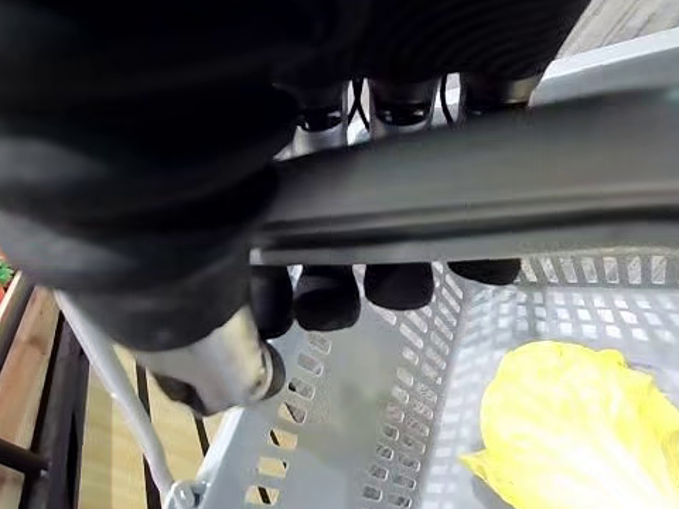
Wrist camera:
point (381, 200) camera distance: 2.7 inches
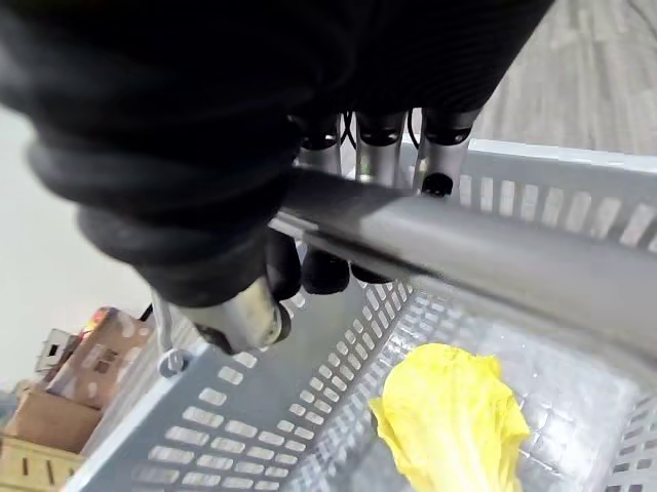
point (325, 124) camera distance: 4.0 inches
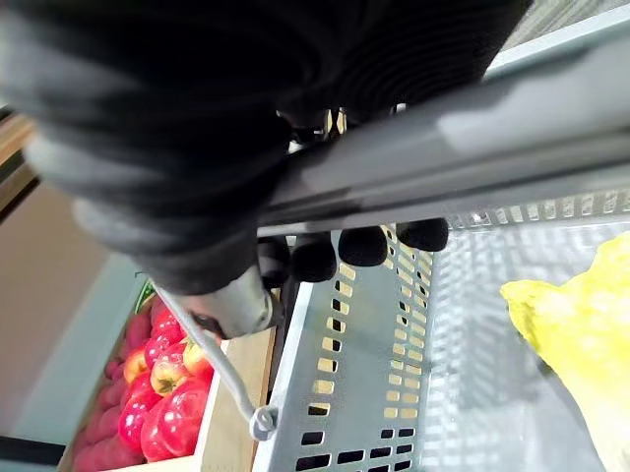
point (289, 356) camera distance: 6.9 inches
